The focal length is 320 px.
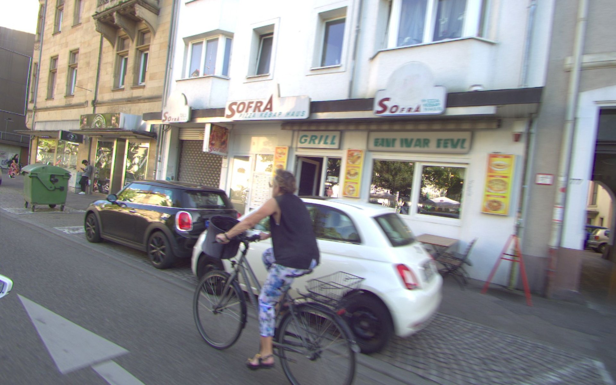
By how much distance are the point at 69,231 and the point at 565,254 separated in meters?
10.6

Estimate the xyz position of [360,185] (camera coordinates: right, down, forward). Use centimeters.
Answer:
(131, -39, 810)

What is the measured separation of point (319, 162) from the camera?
11.3 meters

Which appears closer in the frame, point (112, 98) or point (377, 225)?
point (377, 225)

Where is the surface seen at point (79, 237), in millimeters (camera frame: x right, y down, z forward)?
(-5064, 778, 6983)

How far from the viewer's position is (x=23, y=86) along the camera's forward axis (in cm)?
3520

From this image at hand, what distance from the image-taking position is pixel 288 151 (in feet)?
30.9

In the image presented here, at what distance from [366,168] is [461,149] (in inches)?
88.8

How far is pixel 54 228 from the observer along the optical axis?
7.72 meters

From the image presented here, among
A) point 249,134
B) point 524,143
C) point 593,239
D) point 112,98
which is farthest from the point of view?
point 593,239

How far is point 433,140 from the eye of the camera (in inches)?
285

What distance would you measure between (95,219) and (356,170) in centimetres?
600

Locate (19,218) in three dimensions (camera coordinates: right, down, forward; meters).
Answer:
(-8.02, 0.45, 8.77)

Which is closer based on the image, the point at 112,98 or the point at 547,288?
the point at 547,288

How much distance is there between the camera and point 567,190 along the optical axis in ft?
19.4

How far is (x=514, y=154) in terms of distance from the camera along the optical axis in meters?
6.29

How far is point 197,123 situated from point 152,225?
591cm

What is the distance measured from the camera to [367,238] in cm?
341

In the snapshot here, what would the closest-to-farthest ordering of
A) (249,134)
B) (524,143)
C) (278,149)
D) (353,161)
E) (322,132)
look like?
(524,143) → (353,161) → (322,132) → (278,149) → (249,134)

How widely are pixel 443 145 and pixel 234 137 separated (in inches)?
269

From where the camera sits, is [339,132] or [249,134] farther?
[249,134]

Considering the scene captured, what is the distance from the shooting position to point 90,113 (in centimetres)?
1644

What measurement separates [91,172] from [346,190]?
14442mm
